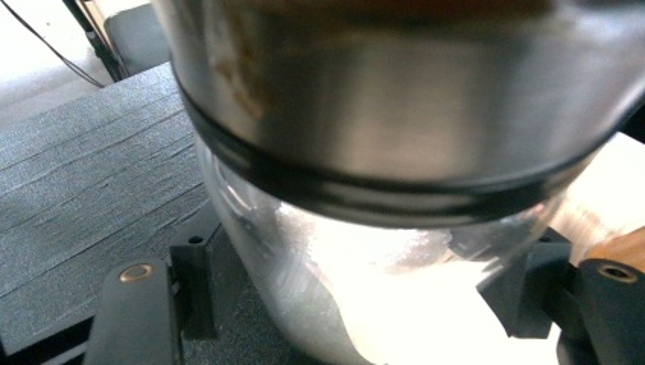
<question>Guess how far the spot at x=149, y=168 is from the lens. In cm, please. No need to be exact.</question>
<answer>17</answer>
<question>Guess how far the spot at x=131, y=158 is from the lens. In cm, please. No need to be exact.</question>
<answer>17</answer>
<question>Guess how far the spot at x=155, y=233 is from the lens. In cm, please. No need to be exact.</question>
<answer>15</answer>
<question>Guess how far the spot at x=67, y=81 is from the lens. In cm, please. No need to be exact.</question>
<answer>172</answer>
<question>Guess how far the spot at x=52, y=193 is from the lens. In cm, please. No need to be exact.</question>
<answer>16</answer>
<question>Guess how far the spot at x=61, y=46 is from the lens. In cm, please. No need to be exact.</question>
<answer>182</answer>
